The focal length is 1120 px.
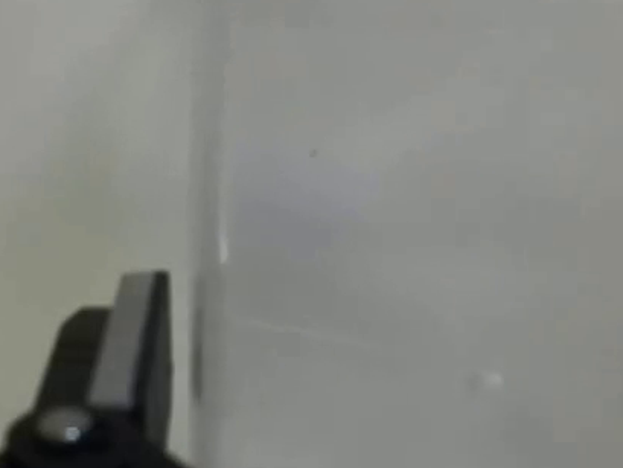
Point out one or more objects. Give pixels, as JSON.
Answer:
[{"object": "plastic cover", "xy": [491, 141]}, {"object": "tray", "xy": [485, 208]}]

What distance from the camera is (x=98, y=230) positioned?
223 mm

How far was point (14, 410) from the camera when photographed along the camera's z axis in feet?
0.768

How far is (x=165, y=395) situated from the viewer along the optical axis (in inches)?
5.46

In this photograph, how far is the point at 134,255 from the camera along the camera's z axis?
0.734 feet

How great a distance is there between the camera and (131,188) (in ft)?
0.723

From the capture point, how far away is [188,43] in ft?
0.696

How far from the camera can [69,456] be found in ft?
0.369
